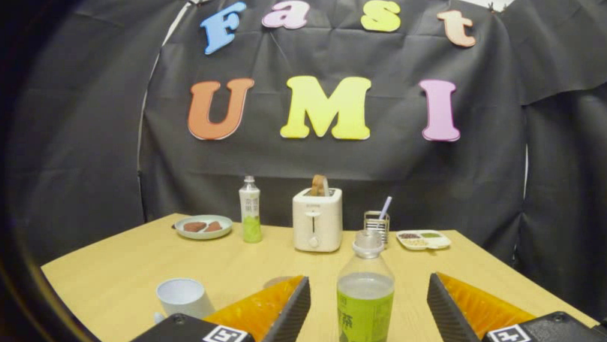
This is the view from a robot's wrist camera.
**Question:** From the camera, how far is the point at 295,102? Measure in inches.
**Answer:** 37.3 inches.

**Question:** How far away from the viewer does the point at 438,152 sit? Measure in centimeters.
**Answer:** Its depth is about 82.6 centimeters.

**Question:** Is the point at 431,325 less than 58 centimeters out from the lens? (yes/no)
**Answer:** yes

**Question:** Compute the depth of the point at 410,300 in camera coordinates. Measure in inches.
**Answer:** Estimated at 13.4 inches.

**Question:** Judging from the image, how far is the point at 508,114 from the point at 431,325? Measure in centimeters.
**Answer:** Looks like 100.3 centimeters.

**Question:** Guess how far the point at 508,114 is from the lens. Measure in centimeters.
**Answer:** Approximately 72.8 centimeters.

